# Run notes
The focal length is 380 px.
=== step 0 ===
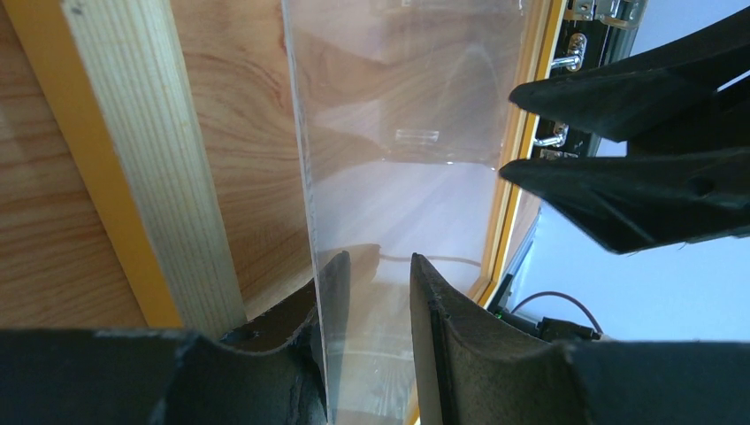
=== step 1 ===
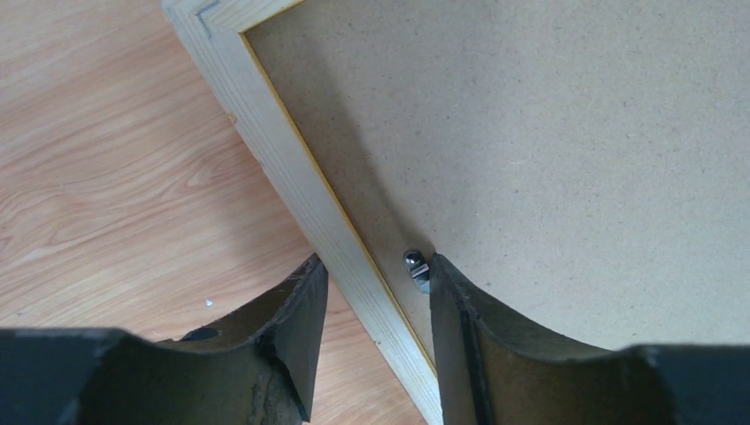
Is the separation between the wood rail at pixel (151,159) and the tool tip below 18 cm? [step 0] Yes
